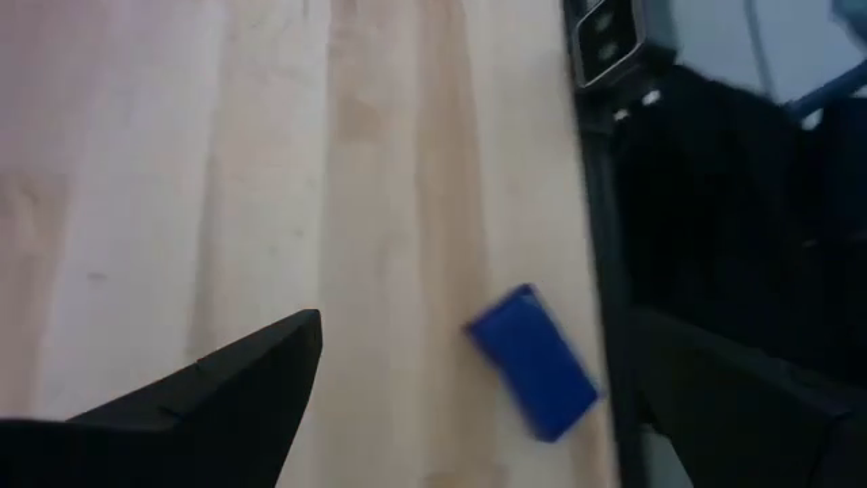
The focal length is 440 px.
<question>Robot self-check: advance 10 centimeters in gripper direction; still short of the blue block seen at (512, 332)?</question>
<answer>Nope.</answer>
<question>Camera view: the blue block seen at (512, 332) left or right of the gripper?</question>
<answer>right</answer>
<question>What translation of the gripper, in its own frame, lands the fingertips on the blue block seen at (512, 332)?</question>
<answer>Right: 2.2 centimeters, down: 4.3 centimeters, forward: 6.9 centimeters.</answer>
